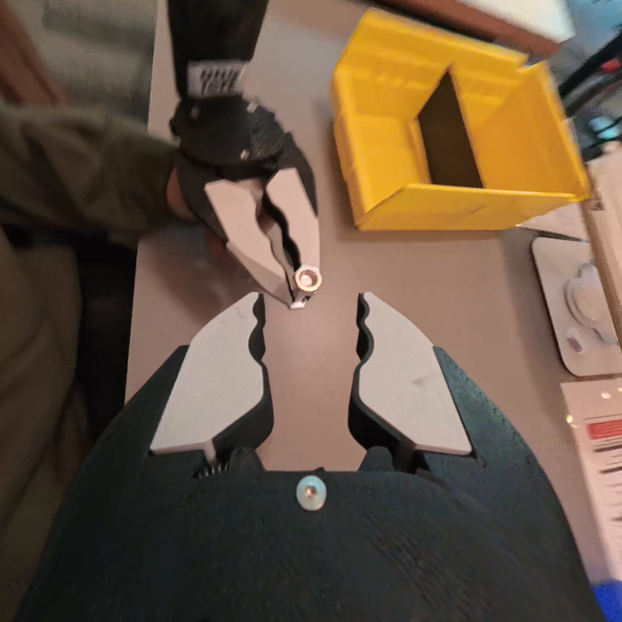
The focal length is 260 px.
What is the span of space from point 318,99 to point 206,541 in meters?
0.48

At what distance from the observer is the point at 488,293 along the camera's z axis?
38.1 centimetres

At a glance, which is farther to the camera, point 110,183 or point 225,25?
point 110,183

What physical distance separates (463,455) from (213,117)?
225 millimetres

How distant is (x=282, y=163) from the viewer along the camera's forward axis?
187mm

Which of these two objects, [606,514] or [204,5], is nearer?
[204,5]

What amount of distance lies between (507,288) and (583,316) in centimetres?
14.3

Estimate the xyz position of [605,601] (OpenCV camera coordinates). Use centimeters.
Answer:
(31.9, 31.5, 28.3)

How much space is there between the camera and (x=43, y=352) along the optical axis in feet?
0.63

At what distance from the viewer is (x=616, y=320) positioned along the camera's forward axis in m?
0.30

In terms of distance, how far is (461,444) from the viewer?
62 mm

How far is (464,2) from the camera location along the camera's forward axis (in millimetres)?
460

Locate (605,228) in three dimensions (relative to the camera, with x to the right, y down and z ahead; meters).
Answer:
(0.352, -0.099, 0.312)

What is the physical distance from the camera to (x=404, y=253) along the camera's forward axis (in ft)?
1.17

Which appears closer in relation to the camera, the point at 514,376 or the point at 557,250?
the point at 514,376

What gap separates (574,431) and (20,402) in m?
0.60

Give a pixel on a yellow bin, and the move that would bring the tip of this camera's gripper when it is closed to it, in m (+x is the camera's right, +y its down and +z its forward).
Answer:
[447,141], offset (0.183, -0.219, 0.204)

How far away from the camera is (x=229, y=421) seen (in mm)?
67
